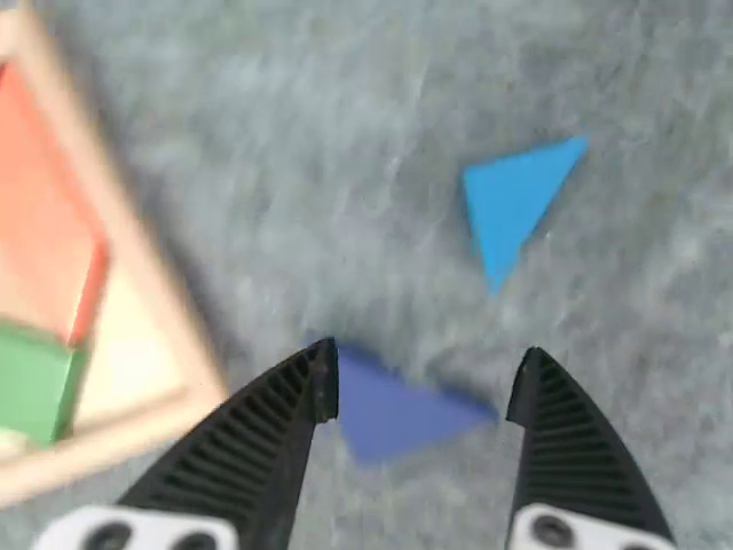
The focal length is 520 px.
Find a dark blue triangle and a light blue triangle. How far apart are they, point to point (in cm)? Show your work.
Dark blue triangle: pixel (395, 415), depth ~ 16.7 cm
Light blue triangle: pixel (515, 199), depth ~ 14.6 cm
Gap across the image ~ 7.5 cm
Depth gap = 16.7 - 14.6 = 2.1 cm
Straight-line distance = sqrt(gap across the image**2 + depth gap**2) = sqrt(7.5**2 + 2.1**2) = 7.8 cm
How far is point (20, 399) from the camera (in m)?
0.161
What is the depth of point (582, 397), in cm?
10.8
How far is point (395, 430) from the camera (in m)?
0.169
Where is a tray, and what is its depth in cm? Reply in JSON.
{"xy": [143, 275], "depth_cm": 15.3}
